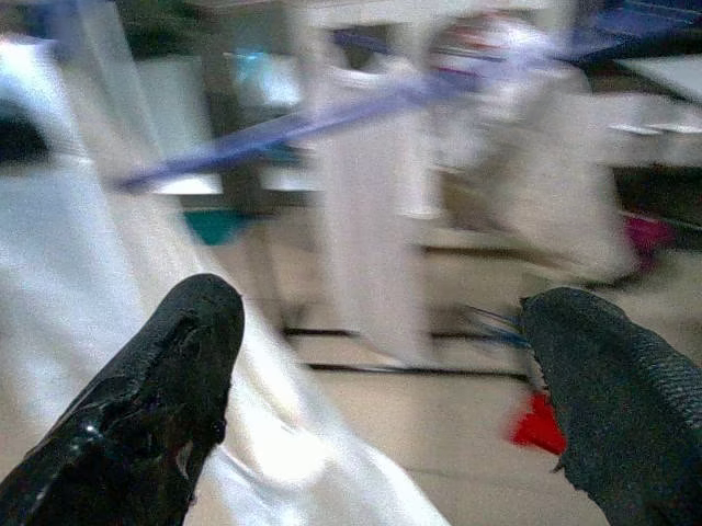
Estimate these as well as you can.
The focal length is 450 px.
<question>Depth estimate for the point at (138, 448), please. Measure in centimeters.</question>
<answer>I'd say 6.1 centimeters.</answer>
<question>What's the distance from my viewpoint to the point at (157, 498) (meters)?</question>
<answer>Approximately 0.064 meters.</answer>
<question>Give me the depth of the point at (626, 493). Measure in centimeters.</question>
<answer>Its depth is about 6.9 centimeters.</answer>
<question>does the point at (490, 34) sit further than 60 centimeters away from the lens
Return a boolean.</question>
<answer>True</answer>
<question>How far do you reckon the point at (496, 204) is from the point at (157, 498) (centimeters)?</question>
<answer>I get 89.5 centimeters.</answer>
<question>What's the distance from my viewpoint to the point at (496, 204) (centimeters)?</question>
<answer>About 88.5 centimeters from the camera.</answer>
